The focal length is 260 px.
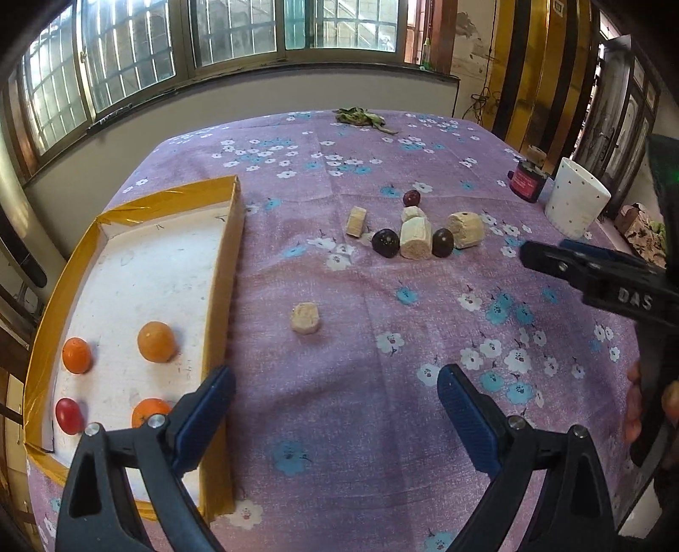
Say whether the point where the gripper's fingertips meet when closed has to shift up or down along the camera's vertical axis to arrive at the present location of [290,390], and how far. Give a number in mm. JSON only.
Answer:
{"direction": "down", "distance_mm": 30}

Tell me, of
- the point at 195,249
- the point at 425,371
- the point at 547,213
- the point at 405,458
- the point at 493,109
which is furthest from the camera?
the point at 493,109

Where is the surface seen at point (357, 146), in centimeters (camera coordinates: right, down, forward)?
(3.7, -24.9, 39.4)

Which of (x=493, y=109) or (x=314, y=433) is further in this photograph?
(x=493, y=109)

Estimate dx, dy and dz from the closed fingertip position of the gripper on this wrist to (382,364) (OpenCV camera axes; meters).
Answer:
(0.033, 0.016, 0.044)

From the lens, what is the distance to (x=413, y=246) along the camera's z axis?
21.9 centimetres

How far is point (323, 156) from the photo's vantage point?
14.29 inches

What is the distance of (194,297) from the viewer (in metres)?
0.206

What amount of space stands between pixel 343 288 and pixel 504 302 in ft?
0.492

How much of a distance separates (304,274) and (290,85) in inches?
45.68

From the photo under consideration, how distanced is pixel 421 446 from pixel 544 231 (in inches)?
13.34

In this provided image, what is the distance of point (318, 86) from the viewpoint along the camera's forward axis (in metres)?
0.925

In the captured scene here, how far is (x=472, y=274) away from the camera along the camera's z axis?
0.733 feet

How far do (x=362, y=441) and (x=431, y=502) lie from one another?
64mm

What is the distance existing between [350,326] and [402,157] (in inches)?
12.60

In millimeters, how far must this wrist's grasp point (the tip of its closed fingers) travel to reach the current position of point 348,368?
46

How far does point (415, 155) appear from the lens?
1.249ft

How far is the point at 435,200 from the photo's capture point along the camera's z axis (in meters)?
0.296

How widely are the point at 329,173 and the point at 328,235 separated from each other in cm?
13.1

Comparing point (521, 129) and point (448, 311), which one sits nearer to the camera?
point (448, 311)

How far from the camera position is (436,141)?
437 millimetres

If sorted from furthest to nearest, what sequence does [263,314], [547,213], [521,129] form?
1. [521,129]
2. [547,213]
3. [263,314]

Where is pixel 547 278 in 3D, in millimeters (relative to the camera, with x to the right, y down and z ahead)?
(242, -16, 225)

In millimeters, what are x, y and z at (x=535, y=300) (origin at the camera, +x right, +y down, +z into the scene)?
(202, 8, 206)

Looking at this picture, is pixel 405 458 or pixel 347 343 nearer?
pixel 405 458

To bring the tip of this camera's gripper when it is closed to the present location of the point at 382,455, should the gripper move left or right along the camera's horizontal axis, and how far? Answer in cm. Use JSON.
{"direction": "right", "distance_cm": 2.9}

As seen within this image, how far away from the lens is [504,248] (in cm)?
25.0
